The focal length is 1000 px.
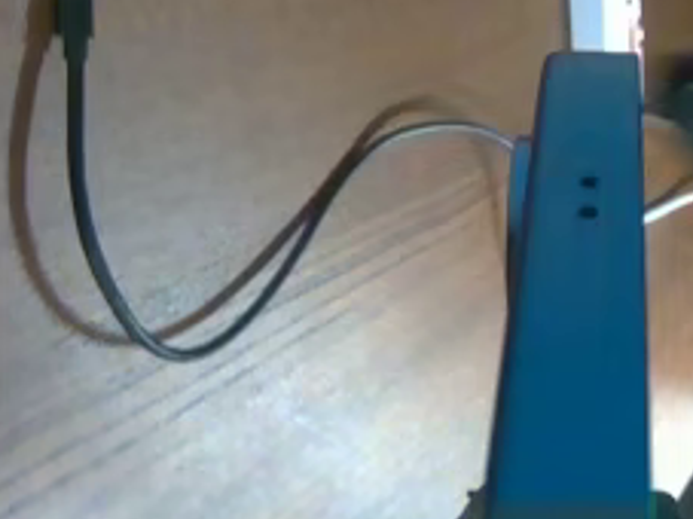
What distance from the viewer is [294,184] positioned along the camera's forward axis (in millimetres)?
423

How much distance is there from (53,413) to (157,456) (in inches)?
1.88

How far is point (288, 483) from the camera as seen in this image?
44.4 centimetres

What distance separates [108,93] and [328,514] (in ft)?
0.712

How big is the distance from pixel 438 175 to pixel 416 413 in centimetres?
12.0

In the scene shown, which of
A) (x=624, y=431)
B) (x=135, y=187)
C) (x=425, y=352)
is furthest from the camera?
(x=425, y=352)

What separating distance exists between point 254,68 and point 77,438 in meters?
0.145

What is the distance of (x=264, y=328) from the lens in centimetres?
42.0

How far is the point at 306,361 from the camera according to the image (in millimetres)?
442

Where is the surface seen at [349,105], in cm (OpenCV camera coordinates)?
(0.3, -6.7, 44.1)

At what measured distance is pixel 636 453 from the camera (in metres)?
0.079

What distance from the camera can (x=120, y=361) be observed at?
1.209ft

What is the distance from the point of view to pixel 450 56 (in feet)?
1.626

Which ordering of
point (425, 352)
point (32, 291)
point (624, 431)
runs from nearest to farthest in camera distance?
point (624, 431)
point (32, 291)
point (425, 352)

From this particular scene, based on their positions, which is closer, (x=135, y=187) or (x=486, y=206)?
(x=135, y=187)

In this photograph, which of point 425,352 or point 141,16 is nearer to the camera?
point 141,16

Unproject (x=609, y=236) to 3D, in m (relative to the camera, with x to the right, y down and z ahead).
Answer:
(0.026, -0.002, 0.098)

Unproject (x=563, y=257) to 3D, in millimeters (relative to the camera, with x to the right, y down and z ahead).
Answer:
(21, 0, 97)

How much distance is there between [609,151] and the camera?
0.106 m

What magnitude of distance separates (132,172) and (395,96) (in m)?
0.146

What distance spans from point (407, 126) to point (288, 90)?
0.082 m

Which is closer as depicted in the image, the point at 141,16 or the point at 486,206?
the point at 141,16

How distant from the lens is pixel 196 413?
0.399m
